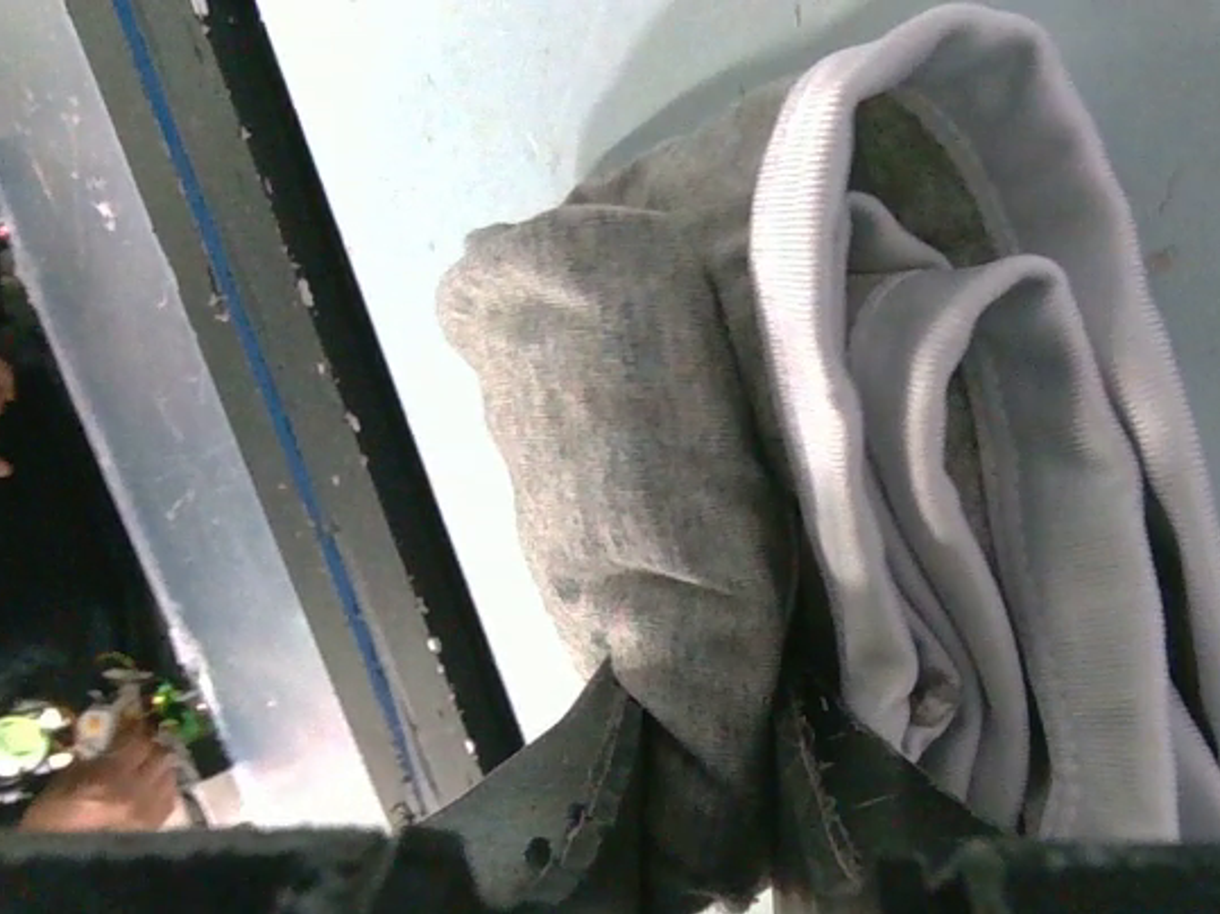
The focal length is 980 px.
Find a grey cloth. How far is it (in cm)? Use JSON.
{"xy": [861, 363], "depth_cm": 9.8}
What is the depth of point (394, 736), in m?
0.34
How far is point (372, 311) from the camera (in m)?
0.23
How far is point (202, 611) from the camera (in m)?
0.57
